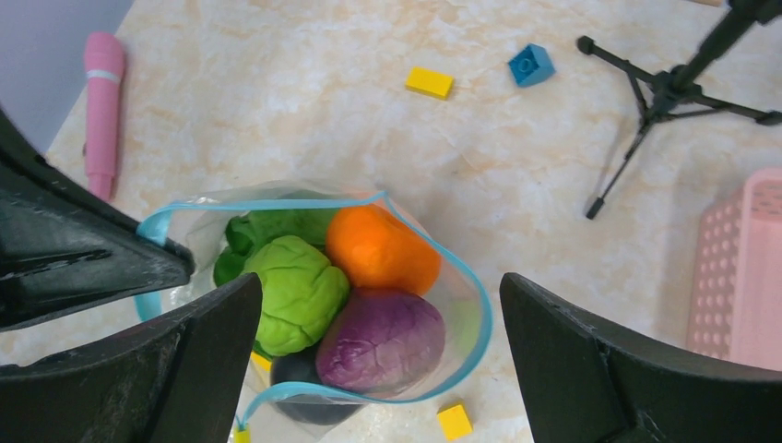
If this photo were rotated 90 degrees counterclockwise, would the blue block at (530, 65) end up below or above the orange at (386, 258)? above
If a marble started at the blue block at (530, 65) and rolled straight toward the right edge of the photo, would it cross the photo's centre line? no
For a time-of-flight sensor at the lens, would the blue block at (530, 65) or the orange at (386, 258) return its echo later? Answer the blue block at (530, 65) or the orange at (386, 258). the blue block
